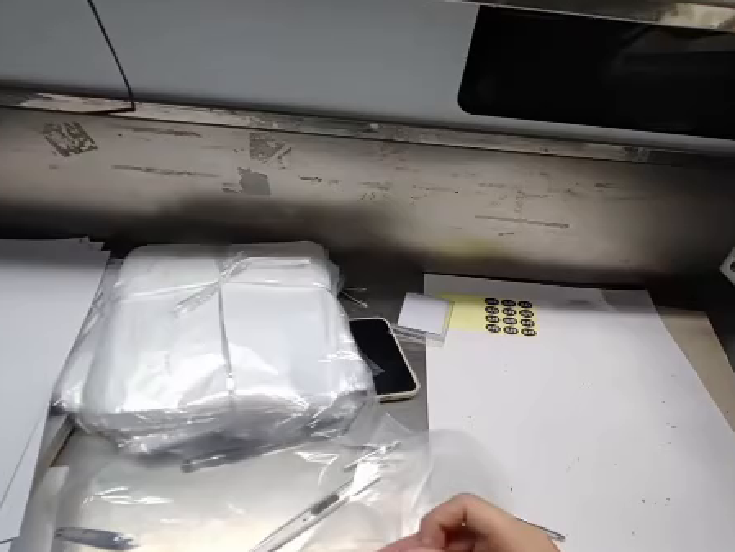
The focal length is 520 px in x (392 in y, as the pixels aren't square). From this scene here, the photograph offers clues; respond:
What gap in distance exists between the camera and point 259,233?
2.192ft

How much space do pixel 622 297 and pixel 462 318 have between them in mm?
245

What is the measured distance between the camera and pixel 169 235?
68.5cm

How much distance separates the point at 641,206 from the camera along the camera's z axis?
62.7cm

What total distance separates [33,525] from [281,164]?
49.4 centimetres

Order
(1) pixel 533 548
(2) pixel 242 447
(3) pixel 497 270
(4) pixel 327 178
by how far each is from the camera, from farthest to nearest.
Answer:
1. (3) pixel 497 270
2. (4) pixel 327 178
3. (2) pixel 242 447
4. (1) pixel 533 548

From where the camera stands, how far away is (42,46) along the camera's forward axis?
51.2cm

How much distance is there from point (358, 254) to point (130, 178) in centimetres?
27.8

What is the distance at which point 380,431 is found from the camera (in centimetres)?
45.1

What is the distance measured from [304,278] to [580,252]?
356mm

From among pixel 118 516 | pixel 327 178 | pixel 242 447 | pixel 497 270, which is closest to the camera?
pixel 118 516

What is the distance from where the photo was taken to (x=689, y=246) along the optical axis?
65.7 centimetres

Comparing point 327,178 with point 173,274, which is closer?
point 173,274

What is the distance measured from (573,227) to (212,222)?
440mm

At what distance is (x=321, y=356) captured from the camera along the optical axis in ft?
1.542

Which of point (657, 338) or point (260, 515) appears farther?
point (657, 338)

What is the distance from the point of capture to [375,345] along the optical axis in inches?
22.28

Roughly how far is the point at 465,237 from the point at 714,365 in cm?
36.3

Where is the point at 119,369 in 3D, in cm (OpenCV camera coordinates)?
(-21.5, 10.9, 45.0)

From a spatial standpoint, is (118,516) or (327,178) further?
(327,178)

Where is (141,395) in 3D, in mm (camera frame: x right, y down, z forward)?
(-188, 133, 426)

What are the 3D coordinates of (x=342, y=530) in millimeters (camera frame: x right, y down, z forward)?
(-20, 263, 370)

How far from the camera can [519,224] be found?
2.117 feet
